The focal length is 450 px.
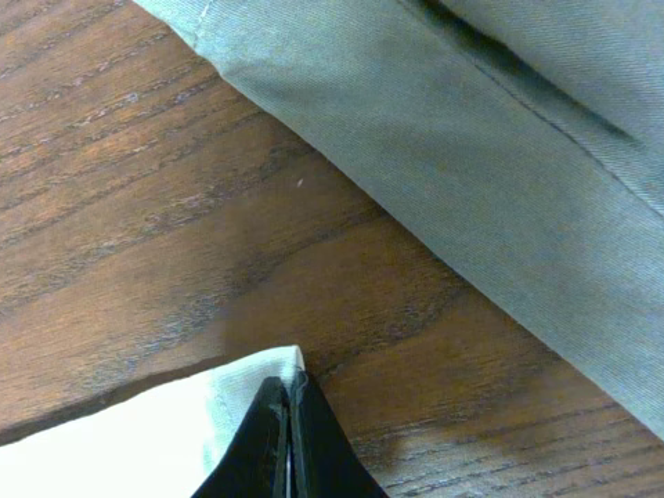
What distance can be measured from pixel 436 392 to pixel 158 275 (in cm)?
6.5

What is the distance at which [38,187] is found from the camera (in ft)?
0.331

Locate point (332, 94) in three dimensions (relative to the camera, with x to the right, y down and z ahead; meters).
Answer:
(0.000, -0.031, 0.091)

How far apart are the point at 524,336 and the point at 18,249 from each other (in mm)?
116

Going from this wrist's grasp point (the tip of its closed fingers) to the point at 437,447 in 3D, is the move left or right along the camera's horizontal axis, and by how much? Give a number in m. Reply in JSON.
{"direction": "right", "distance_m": 0.031}

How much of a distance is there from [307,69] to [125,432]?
0.091 meters

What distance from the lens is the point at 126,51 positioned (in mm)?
97

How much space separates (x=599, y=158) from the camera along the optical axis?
85mm

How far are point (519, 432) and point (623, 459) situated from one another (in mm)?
19

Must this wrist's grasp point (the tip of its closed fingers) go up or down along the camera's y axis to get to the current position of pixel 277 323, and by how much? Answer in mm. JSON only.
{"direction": "up", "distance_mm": 18}

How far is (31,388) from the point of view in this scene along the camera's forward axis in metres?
0.103

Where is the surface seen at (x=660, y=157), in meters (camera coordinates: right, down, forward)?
(0.057, -0.016, 0.084)

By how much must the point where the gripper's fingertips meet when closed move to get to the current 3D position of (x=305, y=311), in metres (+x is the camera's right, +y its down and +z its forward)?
(0.004, -0.021, 0.002)

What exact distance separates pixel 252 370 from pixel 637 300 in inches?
2.99

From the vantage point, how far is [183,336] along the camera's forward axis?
0.326ft

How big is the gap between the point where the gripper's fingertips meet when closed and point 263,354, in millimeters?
13

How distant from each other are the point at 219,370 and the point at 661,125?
0.314 ft

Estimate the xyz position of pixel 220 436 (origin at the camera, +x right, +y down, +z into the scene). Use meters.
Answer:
(-0.025, 0.042, 0.099)

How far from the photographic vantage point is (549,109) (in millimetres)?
85

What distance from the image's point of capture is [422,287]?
9.4cm

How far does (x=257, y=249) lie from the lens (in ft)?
0.318

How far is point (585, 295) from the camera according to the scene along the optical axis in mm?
89
